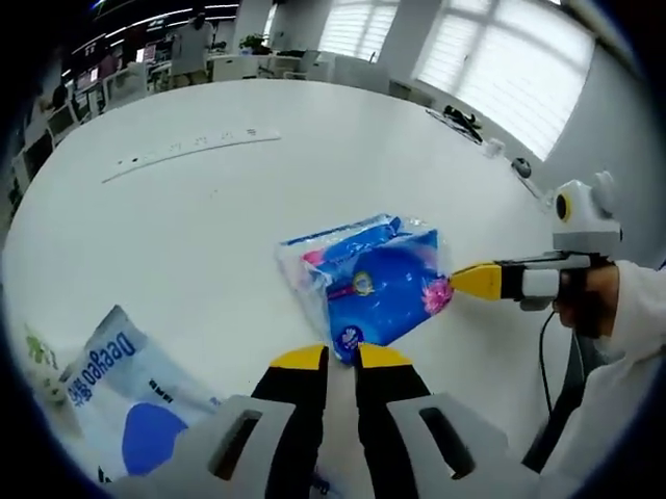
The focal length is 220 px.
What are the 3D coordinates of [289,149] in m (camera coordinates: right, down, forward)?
(-0.072, -0.141, 0.285)

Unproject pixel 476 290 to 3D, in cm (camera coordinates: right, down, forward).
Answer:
(11.0, 3.4, 15.2)

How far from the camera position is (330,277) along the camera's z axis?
149 mm

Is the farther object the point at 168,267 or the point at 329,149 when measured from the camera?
the point at 329,149

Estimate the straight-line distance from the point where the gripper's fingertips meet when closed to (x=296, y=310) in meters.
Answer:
0.038

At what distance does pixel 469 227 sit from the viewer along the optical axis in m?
0.288

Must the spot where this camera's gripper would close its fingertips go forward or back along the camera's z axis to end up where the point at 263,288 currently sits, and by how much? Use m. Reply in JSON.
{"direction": "forward", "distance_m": 0.028}

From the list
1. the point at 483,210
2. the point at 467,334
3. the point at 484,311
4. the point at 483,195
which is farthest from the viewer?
the point at 483,195

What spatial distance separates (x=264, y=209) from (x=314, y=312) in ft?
0.362

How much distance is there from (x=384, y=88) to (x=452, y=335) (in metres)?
1.770

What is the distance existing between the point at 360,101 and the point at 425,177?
0.476 m

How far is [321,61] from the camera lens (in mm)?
2116

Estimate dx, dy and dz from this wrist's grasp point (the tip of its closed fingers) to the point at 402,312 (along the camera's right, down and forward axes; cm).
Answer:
(5.1, 0.0, 4.1)

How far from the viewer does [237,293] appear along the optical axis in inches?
5.64

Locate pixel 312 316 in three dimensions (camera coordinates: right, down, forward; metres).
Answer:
(-0.020, 0.048, 0.149)

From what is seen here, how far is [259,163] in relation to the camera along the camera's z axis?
24.6 cm

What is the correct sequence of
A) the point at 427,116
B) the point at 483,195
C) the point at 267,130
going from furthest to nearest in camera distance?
1. the point at 427,116
2. the point at 483,195
3. the point at 267,130

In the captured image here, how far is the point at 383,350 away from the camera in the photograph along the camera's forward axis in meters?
0.110

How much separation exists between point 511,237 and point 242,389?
1.489 feet

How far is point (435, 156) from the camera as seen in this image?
445 millimetres

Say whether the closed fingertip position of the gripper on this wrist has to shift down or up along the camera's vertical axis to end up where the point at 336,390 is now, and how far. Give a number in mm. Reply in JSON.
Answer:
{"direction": "down", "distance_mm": 41}

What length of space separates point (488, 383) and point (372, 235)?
0.604ft

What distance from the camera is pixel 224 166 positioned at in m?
0.227

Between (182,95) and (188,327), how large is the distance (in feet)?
2.251

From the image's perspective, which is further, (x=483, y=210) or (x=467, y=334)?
(x=483, y=210)

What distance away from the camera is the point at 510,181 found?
63.9 cm

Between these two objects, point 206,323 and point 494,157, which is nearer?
point 206,323
